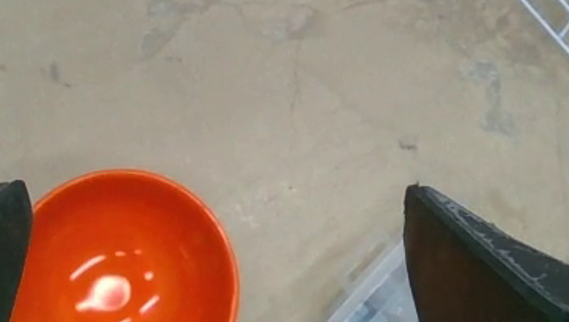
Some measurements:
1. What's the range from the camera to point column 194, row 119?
About 40.7cm.
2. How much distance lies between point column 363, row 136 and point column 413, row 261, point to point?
About 30.7cm.
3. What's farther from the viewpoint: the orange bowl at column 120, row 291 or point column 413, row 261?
The orange bowl at column 120, row 291.
